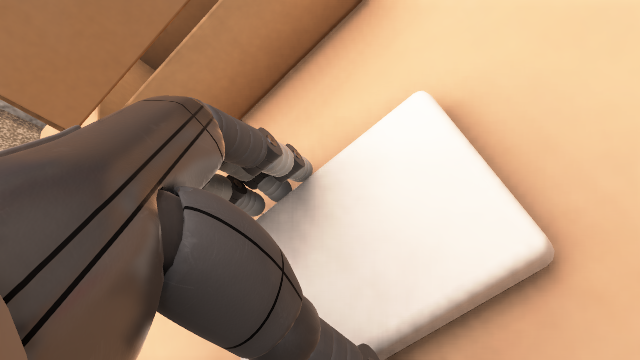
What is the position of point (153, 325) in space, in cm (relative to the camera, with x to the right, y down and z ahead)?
(-9.5, 8.3, 23.4)

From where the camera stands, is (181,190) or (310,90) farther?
(310,90)

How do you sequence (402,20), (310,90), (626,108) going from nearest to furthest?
(626,108), (402,20), (310,90)

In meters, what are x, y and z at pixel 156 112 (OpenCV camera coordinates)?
(-0.037, -0.015, 0.094)

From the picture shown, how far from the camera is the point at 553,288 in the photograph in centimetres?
12.3

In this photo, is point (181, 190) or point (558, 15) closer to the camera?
point (181, 190)

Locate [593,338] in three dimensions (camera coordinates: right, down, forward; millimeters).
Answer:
(75, 43, 113)

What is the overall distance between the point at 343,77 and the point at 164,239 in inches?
6.55

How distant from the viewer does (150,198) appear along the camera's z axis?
7.1 centimetres

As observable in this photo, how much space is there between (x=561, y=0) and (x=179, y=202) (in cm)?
16.3

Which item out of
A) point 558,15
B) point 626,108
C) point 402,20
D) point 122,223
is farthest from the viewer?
point 402,20

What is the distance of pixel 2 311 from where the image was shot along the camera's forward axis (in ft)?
0.142

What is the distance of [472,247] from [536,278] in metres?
0.023

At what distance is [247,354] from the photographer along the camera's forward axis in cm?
8.7

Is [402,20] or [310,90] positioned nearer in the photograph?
[402,20]

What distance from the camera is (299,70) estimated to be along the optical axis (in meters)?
0.247

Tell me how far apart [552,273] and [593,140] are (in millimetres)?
45

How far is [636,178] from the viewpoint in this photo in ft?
0.399

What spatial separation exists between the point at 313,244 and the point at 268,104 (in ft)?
0.391

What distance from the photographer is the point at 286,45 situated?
23.6 centimetres

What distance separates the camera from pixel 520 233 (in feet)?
0.386

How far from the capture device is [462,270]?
0.123 metres

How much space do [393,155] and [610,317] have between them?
0.082 m
